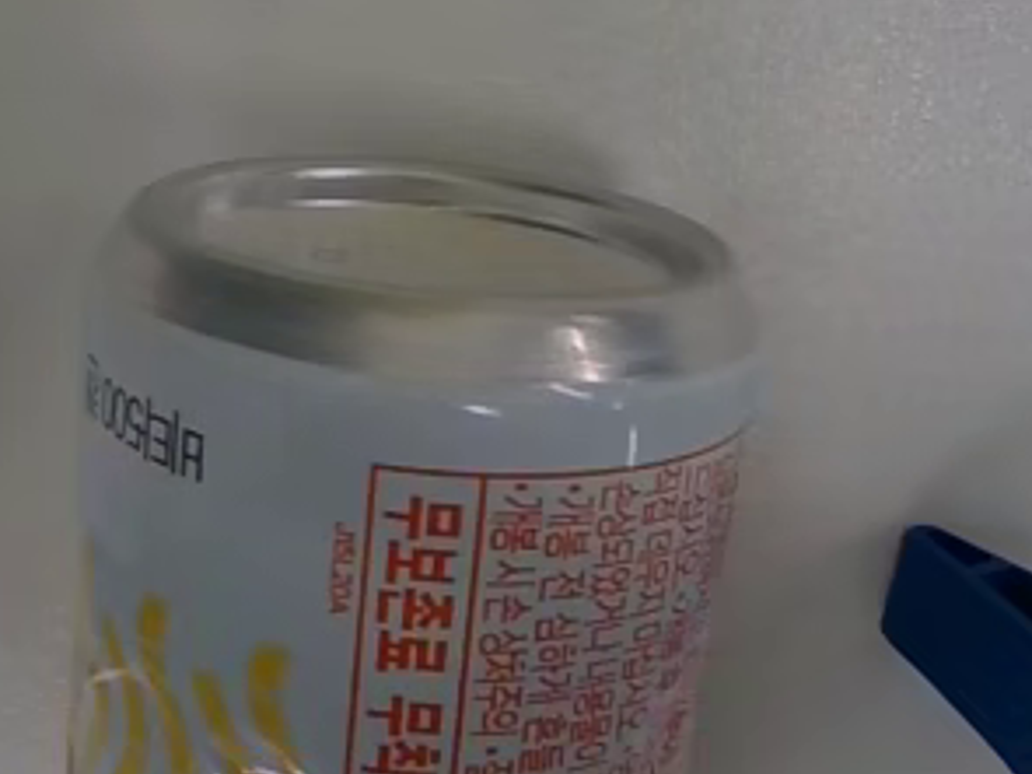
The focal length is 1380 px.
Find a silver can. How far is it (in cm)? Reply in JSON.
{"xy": [411, 677], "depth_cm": 8.8}
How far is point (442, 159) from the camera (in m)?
0.133
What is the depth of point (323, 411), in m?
0.086
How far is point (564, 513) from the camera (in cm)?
8.7
